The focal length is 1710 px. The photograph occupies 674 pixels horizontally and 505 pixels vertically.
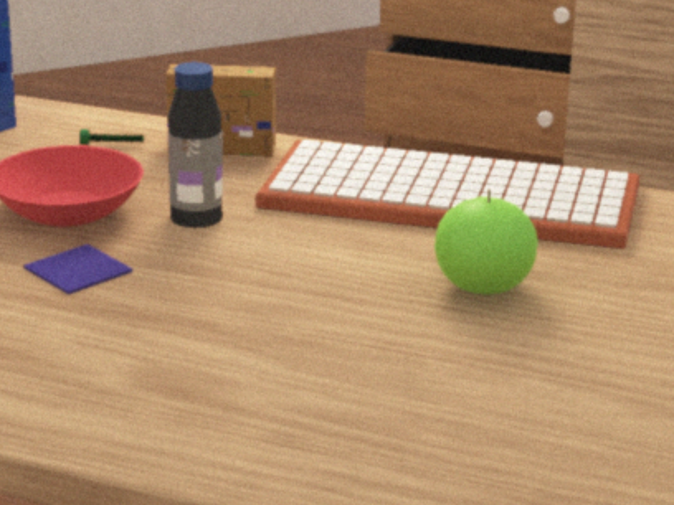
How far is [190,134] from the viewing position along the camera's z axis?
1.341 m

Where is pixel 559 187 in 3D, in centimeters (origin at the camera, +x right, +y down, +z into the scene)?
(18.3, -5.4, 142.1)

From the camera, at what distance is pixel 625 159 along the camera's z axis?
2.483m

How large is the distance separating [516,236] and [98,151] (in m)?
0.392

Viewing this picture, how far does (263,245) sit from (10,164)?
233 mm

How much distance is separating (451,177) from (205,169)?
216 millimetres

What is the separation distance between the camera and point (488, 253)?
1.234 meters

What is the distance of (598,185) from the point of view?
56.11 inches

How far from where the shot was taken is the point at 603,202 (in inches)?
54.88

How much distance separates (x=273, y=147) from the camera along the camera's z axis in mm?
1520

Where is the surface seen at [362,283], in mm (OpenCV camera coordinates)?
(19, 23, 1289)

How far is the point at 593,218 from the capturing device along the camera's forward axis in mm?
1371

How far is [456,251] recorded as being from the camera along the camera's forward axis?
4.077ft
